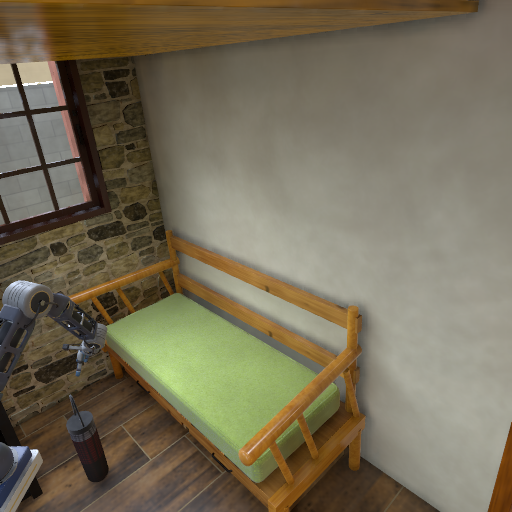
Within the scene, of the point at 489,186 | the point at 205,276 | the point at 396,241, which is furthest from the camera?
the point at 205,276

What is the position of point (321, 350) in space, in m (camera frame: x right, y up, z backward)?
(0.280, -0.404, -1.753)

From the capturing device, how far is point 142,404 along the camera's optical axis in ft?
7.40

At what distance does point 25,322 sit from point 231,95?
1.12 meters

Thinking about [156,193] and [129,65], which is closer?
[129,65]

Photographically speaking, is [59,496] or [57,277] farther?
[57,277]

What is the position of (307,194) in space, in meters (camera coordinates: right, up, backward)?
(0.194, 0.232, -1.546)

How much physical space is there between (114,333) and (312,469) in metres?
1.21

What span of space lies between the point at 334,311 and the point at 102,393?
1.52 m

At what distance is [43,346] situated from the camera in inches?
85.12

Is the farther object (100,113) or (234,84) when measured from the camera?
(100,113)

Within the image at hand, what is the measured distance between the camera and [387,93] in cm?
118.4

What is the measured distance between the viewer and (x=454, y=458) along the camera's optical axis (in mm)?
1474

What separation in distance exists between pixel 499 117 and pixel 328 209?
619 millimetres

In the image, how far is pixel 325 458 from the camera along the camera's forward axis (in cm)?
155.3

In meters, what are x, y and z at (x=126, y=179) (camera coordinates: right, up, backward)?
(-0.706, 0.417, -2.237)

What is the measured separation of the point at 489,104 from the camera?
1.01m

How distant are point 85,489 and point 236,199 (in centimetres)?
145.6

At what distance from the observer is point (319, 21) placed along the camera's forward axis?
848 millimetres

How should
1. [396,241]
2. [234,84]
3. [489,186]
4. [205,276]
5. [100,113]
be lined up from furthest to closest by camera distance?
1. [205,276]
2. [100,113]
3. [234,84]
4. [396,241]
5. [489,186]

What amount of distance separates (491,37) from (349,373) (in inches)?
44.53

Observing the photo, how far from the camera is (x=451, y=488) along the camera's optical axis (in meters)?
1.53

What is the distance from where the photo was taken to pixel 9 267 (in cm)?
194.5
